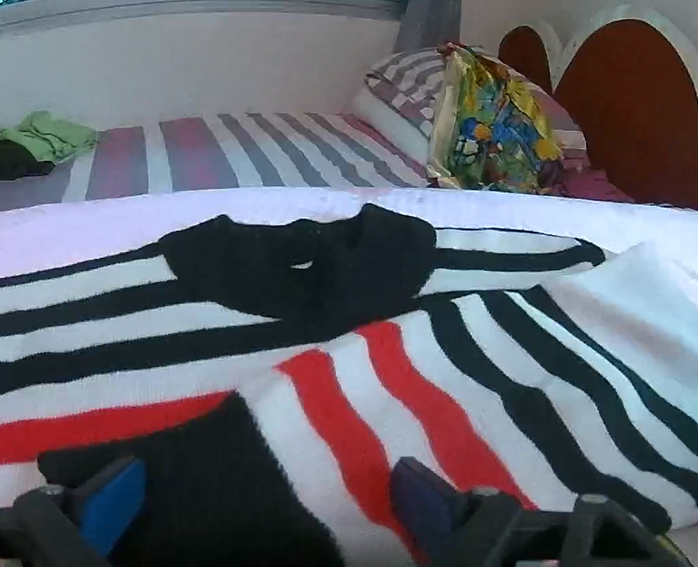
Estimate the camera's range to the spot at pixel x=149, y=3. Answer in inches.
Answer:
~52.3 in
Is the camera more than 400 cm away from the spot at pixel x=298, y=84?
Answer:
No
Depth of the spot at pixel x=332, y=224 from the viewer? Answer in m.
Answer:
~0.295 m
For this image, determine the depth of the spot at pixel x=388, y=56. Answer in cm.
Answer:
~170.0 cm
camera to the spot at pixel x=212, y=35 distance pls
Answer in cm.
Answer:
~144.9 cm
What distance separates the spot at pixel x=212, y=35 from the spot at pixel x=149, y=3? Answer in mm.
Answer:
~241 mm
